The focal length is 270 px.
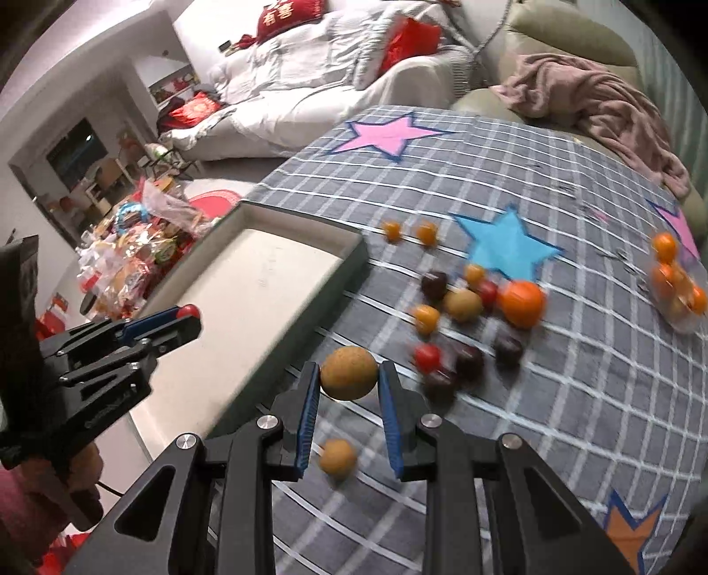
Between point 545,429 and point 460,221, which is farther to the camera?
point 460,221

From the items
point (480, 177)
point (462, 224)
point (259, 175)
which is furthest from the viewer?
point (259, 175)

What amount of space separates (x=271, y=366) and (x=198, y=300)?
0.161m

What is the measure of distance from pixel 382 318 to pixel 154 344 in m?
0.177

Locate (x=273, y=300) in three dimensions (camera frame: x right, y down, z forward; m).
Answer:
(-0.074, -0.002, 0.267)

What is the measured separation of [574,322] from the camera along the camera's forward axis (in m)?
0.177

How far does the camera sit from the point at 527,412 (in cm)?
15.6

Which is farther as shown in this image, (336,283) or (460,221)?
(460,221)

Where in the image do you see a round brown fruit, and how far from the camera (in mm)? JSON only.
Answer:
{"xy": [349, 373], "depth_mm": 113}

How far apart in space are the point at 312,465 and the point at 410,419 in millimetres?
137

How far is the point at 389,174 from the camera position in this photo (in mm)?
350

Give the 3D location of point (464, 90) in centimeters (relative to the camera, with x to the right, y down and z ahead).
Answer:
(43.9, -79.8, 71.8)

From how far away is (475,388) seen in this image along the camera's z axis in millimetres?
178

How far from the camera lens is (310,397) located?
0.092 m

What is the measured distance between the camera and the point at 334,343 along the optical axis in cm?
22.7

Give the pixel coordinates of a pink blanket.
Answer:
(597, 101)

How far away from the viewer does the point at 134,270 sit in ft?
1.845

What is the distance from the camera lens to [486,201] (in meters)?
0.278

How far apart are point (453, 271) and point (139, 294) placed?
2.327 feet
